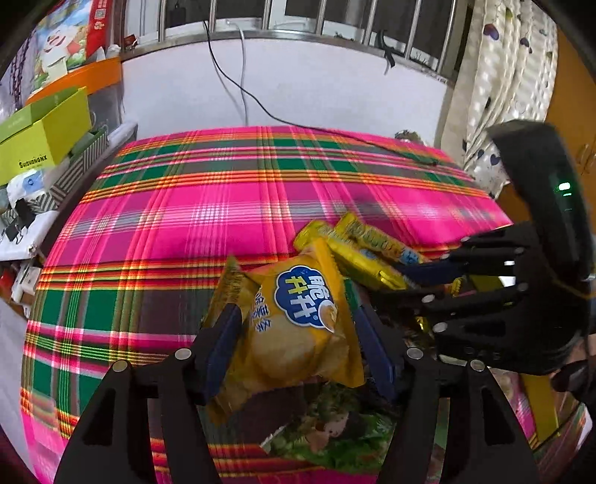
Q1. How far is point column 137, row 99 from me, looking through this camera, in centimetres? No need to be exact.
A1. roughly 42 centimetres

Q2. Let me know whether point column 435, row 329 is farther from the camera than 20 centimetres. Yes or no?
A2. no

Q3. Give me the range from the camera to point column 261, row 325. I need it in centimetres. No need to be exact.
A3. roughly 10 centimetres

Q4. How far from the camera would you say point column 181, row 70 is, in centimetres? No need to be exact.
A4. roughly 40 centimetres

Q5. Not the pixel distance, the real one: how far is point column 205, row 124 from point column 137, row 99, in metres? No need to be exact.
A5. roughly 0.23 metres

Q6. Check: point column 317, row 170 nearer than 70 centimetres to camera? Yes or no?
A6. yes

